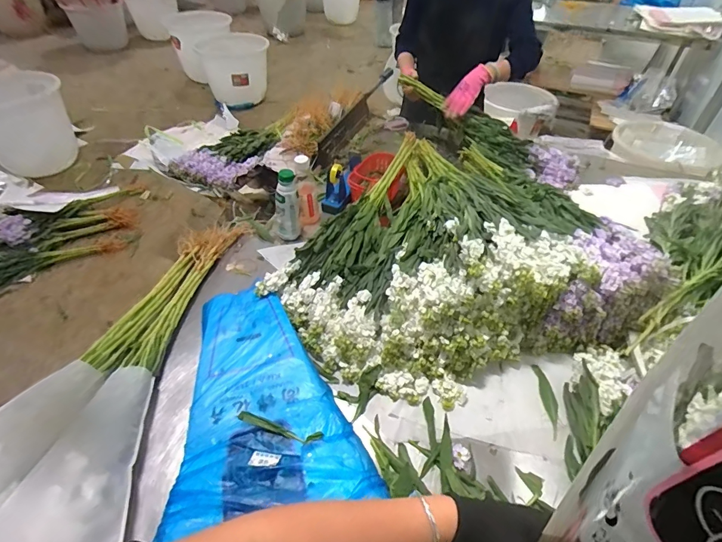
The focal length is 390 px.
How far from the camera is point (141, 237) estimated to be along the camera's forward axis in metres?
2.27

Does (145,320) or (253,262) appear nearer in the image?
(145,320)

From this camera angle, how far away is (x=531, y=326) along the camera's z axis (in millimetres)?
838

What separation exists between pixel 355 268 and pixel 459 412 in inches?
15.24

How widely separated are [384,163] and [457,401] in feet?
2.72

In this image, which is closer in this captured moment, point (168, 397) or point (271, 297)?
point (168, 397)

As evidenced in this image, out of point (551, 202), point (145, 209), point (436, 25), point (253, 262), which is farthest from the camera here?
point (145, 209)

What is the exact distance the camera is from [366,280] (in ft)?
2.97

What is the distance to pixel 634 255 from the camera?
0.80 meters

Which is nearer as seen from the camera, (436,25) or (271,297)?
(271,297)

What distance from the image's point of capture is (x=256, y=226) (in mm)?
1138

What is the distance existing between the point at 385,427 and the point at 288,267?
0.42m

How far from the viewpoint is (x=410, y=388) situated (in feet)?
2.54

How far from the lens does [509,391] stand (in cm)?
80.4

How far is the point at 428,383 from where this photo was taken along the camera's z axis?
0.79m

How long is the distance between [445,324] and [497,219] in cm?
23.6

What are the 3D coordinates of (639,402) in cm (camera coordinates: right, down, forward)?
(20.8, 9.8, 29.3)

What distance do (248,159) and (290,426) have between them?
4.222ft

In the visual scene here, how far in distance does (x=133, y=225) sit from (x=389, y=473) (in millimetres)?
2415

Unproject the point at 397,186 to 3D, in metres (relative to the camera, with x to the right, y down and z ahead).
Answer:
(0.117, -0.270, 1.255)

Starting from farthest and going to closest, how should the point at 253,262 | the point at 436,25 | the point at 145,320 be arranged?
the point at 436,25 > the point at 253,262 > the point at 145,320

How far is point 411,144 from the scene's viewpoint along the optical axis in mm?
1182

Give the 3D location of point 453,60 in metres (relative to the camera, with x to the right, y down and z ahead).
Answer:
(0.348, -0.794, 1.480)
